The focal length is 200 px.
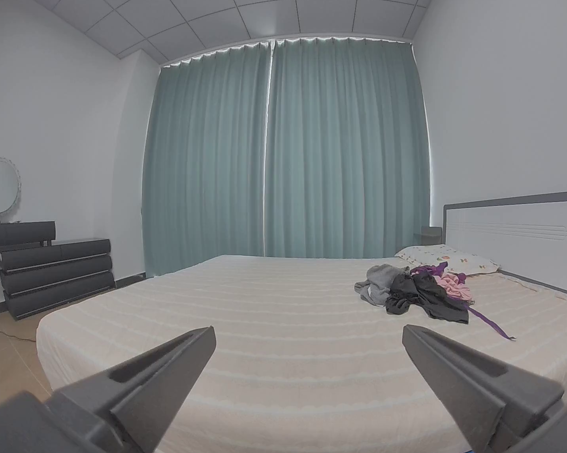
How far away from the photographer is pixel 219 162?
7.027 ft

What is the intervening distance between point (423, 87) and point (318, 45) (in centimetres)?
130.0

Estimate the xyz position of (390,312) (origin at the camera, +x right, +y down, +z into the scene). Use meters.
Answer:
(0.349, 0.287, 0.587)

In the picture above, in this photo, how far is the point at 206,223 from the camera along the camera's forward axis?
7.208 ft

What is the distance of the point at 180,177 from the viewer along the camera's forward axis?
224.1cm

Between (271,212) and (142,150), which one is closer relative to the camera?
(271,212)

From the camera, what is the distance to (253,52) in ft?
6.69

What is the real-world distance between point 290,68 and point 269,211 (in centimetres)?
163.3

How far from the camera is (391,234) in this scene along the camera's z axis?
1.85m

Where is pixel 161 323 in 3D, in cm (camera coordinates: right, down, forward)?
(-38.6, 29.5, 55.7)

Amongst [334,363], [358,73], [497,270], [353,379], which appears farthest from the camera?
[358,73]

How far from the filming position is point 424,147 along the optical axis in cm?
172.6

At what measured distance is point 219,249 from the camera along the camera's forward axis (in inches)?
85.98

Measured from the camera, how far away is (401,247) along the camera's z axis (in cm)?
183.9

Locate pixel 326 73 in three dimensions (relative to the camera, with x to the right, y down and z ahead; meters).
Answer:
(0.430, -1.676, 1.894)

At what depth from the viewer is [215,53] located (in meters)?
2.14

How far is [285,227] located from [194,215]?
1047mm

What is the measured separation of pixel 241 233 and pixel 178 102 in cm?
186.1

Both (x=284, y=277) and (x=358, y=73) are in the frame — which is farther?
(x=358, y=73)

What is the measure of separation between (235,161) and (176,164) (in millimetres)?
776

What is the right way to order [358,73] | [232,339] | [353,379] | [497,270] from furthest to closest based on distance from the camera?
[358,73], [497,270], [232,339], [353,379]

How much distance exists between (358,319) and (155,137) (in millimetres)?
2927

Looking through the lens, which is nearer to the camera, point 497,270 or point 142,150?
point 497,270
